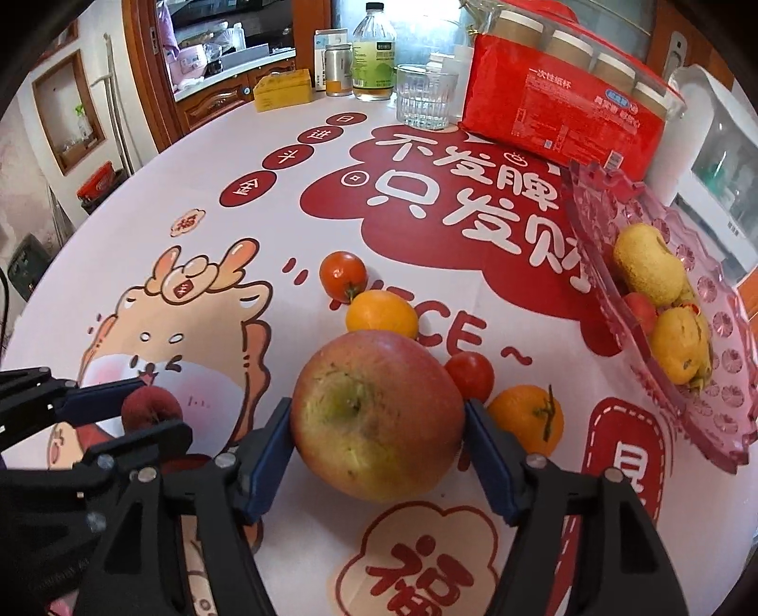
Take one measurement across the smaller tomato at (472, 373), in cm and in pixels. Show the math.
Physical size ~ 2.6 cm
Edge pixels: (459, 352), (488, 398)
Apparent size = sqrt((488 - 459)**2 + (398 - 352)**2) = 54 px
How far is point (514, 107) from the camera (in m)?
0.249
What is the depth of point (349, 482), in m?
0.083
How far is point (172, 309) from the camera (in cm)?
16.5
